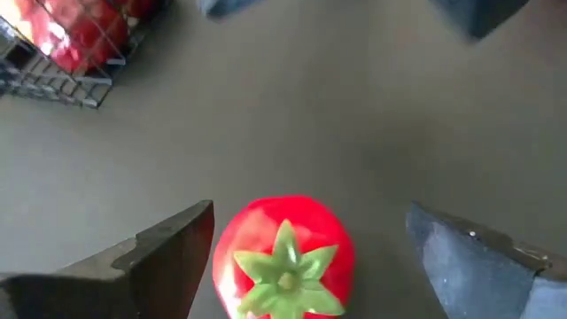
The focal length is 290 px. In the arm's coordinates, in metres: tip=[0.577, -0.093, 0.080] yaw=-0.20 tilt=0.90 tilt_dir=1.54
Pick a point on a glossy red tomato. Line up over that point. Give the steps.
Glossy red tomato: at (283, 271)
Going straight down, the gripper lands at: (316, 221)
Gap right in the picture ≈ -0.013 m
Gap up in the picture ≈ -0.019 m
Picture right, in the arm's axes = (cos(yaw), sin(yaw)) = (cos(-0.20), sin(-0.20)) = (0.980, -0.199)
Picture up, in the arm's axes = (-sin(yaw), cos(yaw)) = (0.199, 0.980)
Move = gap right * picture right + gap up * picture up = -0.013 * (0.980, -0.199) + (-0.019) * (0.199, 0.980) = (-0.017, -0.016) m
Target = tip + move = (0.577, -0.093) + (-0.017, -0.016) = (0.560, -0.109) m
Distance to move = sqrt((-0.017)^2 + (-0.016)^2) = 0.023 m
Lined up to begin with (within 0.02 m)? 0.023 >= 0.02, so no
